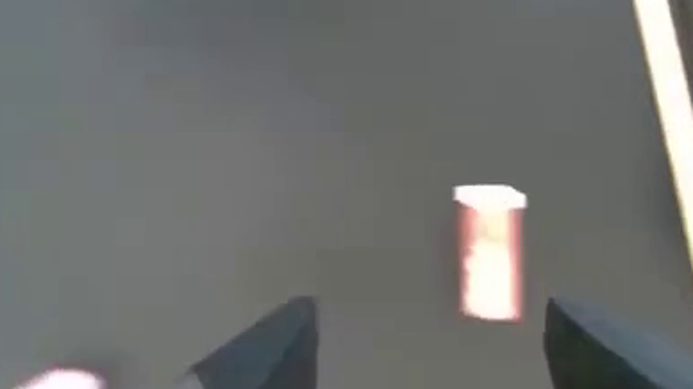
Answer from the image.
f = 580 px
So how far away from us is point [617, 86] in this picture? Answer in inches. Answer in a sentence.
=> From the lens, point [617, 86] is about 12.5 inches away.
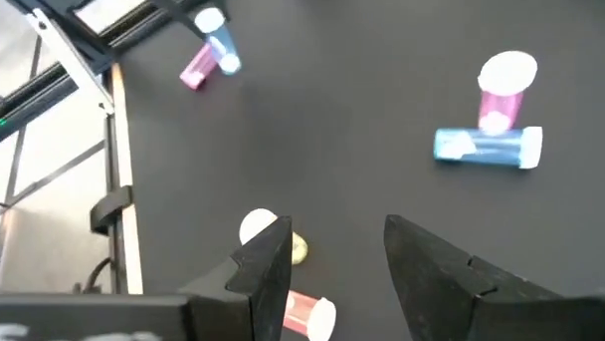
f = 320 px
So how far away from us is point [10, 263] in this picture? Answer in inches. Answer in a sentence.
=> From the lens, point [10, 263] is about 66.0 inches away.
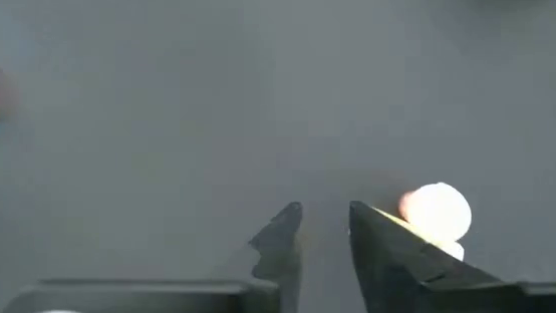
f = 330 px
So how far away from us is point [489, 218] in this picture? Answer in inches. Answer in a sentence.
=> From the lens, point [489, 218] is about 7.7 inches away.
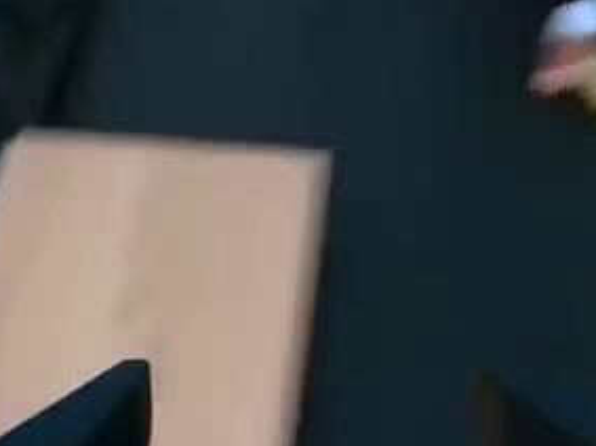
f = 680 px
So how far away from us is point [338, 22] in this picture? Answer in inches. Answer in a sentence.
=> From the lens, point [338, 22] is about 20.6 inches away.
